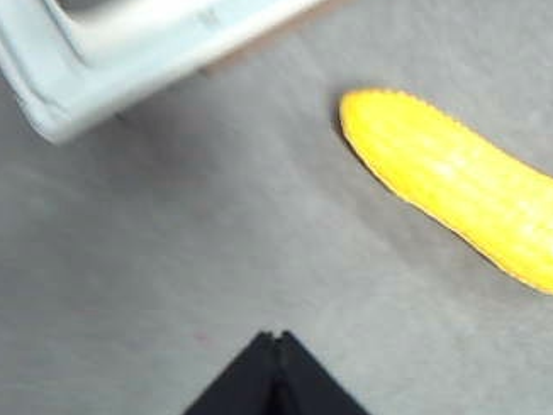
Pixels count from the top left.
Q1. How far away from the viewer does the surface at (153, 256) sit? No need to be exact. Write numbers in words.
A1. Thirty-five centimetres

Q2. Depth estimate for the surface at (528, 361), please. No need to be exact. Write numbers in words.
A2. Thirty-four centimetres

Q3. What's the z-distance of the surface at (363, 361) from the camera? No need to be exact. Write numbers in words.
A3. Thirty-four centimetres

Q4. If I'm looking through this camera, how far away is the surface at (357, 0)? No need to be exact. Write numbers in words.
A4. Thirty-eight centimetres

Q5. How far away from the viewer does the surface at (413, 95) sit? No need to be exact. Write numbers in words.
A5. Thirty-seven centimetres

